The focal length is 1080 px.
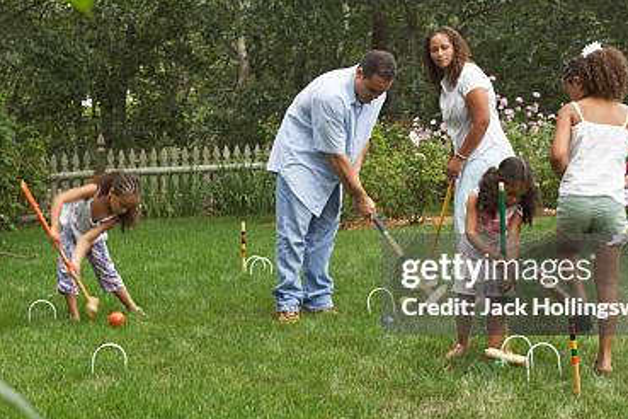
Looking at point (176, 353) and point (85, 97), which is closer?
point (176, 353)

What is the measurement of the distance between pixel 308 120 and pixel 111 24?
13497mm

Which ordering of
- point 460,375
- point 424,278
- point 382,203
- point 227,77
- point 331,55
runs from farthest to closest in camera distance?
1. point 227,77
2. point 331,55
3. point 382,203
4. point 424,278
5. point 460,375

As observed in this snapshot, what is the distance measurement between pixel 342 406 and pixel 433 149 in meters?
9.49

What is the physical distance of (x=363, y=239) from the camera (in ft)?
38.0

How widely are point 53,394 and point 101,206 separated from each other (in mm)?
2270

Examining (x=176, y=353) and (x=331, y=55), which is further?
(x=331, y=55)

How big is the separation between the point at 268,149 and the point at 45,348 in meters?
10.7

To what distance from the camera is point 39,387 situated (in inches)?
211

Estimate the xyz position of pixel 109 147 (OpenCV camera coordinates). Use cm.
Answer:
(-409, -124, 2144)

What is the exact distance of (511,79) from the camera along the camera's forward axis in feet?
62.3

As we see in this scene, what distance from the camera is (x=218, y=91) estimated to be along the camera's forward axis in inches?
866

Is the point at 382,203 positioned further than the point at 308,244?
Yes

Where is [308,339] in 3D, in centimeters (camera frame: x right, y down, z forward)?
(-3, 78, 647)

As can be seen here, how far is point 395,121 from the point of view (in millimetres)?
17715

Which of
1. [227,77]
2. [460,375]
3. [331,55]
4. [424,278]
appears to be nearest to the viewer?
[460,375]

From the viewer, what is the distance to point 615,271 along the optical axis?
563 cm

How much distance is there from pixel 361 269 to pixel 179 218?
6997 millimetres

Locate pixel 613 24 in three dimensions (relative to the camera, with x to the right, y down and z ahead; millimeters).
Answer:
(4976, -3070, 17899)

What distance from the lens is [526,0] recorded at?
56.9 feet

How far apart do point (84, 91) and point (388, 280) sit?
47.9 feet

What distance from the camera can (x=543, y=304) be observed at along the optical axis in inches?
248

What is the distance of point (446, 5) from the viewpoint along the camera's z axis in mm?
18925
